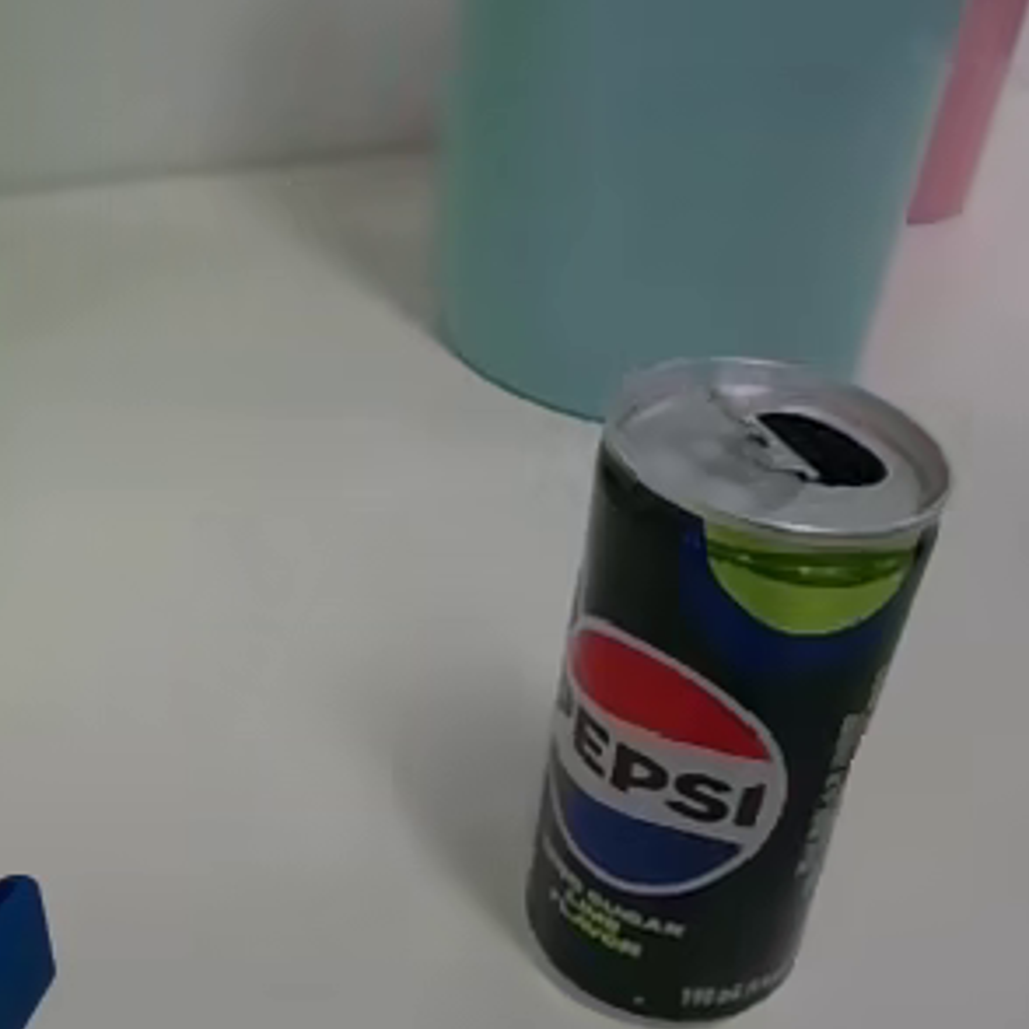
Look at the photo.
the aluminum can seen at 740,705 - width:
0.05 m
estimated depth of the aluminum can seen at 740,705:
0.20 m
